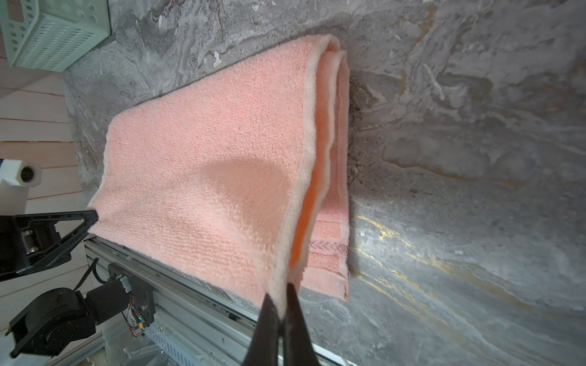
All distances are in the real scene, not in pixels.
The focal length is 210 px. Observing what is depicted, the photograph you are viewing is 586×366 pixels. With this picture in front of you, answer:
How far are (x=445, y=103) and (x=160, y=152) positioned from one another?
247mm

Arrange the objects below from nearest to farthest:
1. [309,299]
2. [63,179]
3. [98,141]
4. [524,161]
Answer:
1. [524,161]
2. [309,299]
3. [98,141]
4. [63,179]

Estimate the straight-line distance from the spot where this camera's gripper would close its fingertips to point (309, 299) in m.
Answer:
0.112

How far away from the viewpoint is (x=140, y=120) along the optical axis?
0.834 ft

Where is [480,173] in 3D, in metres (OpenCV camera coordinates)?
(0.112, -0.003, 0.115)

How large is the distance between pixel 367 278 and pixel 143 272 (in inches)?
16.75

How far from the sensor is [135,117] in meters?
0.262

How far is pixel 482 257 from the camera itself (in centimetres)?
11.9

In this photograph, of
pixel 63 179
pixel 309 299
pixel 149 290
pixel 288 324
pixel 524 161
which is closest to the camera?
pixel 288 324

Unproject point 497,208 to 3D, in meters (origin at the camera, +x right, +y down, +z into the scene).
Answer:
(0.120, 0.015, 0.113)

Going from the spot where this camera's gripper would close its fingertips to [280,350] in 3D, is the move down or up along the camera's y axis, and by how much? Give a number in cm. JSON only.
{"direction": "down", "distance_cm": 2.2}

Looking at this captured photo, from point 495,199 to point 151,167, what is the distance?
0.926 feet

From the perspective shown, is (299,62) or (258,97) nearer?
(299,62)

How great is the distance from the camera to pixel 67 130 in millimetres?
576

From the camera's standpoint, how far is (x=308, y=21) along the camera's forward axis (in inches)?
6.12

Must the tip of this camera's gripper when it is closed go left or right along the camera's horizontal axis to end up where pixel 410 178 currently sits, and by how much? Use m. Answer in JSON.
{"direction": "right", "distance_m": 0.086}

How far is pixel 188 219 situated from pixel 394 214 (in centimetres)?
15.1

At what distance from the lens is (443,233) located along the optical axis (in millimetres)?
127

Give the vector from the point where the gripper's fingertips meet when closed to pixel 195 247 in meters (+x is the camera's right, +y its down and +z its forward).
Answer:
(-0.058, -0.006, 0.048)

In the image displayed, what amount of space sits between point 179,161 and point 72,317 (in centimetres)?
35.1

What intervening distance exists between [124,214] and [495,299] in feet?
1.064

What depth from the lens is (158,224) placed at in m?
0.182

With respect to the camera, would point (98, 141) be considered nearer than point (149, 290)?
No

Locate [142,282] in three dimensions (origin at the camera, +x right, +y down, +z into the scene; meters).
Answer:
(-0.261, 0.184, 0.390)

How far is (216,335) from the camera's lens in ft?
0.939

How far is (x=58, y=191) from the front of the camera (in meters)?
0.566

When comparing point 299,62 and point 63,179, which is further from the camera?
point 63,179
